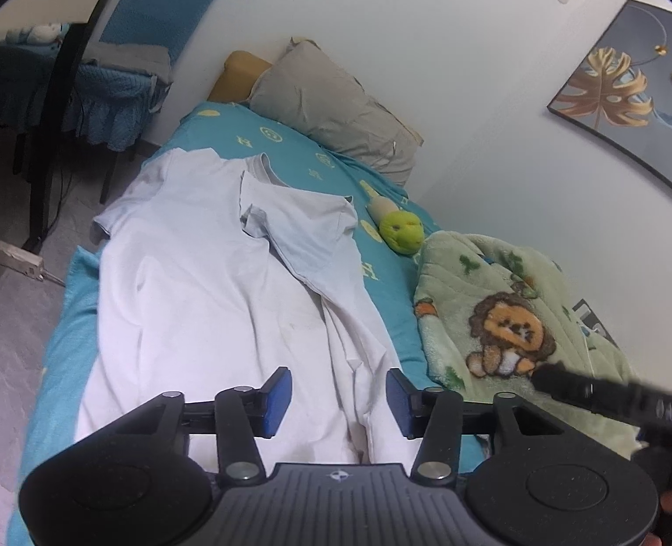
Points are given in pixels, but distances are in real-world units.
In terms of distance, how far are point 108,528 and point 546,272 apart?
2.489 ft

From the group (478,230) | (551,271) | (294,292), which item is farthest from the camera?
(478,230)

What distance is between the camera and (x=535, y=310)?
1.753ft

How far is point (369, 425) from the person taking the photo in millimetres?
285

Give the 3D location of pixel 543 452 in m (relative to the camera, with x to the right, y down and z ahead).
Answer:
(0.048, 0.040, 0.056)

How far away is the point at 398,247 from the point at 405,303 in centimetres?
25.3

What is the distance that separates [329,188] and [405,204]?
1.633 feet

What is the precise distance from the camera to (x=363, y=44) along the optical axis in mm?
1100

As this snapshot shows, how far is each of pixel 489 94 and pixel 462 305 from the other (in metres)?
1.32

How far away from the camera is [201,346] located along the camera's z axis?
0.27 meters

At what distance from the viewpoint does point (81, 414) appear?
0.549ft

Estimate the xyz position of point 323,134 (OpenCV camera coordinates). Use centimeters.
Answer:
(-4.3, -49.1, 109.0)

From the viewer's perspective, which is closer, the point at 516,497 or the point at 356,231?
the point at 516,497

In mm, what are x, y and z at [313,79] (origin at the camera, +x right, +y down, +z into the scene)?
(-79, -682, 1011)

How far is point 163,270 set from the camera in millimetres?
306

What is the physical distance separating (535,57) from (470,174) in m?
0.81

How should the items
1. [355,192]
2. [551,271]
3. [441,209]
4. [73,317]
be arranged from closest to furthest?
[73,317], [551,271], [355,192], [441,209]

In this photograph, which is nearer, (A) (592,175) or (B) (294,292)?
(B) (294,292)

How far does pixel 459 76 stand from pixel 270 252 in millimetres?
1372

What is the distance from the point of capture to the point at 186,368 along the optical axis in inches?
9.76

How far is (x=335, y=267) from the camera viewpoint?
0.49 metres

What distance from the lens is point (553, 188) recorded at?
103.3 cm

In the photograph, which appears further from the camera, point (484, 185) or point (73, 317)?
point (484, 185)
